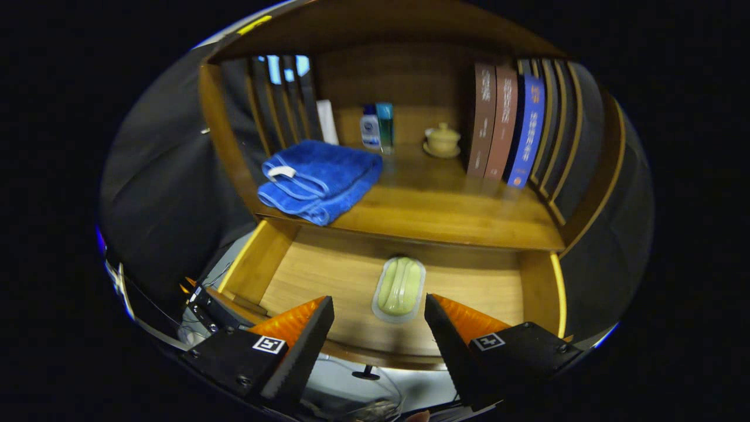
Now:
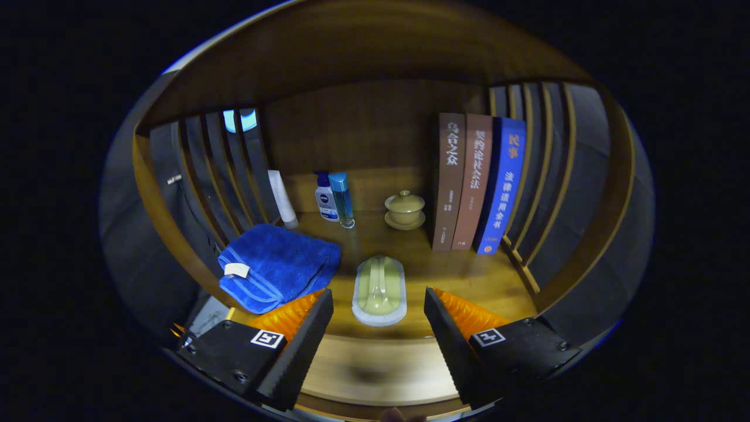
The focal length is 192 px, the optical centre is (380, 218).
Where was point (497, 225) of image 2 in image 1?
[525, 157]
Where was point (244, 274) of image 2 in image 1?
[290, 174]
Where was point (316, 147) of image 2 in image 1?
[364, 86]
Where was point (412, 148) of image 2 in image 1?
[452, 93]
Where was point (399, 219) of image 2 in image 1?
[437, 148]
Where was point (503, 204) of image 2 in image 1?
[530, 138]
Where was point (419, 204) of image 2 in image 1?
[456, 135]
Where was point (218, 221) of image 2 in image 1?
[268, 136]
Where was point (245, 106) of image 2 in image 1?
[303, 53]
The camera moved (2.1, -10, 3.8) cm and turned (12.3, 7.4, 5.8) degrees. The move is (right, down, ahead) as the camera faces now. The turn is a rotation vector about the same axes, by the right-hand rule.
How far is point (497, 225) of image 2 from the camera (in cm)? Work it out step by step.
Same point in image 1: (525, 157)
Lens distortion: too large to triangulate
Depth ≈ 27.2 cm
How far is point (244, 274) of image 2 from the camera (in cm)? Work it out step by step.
Same point in image 1: (290, 174)
Lens distortion: too large to triangulate
Depth ≈ 22.3 cm
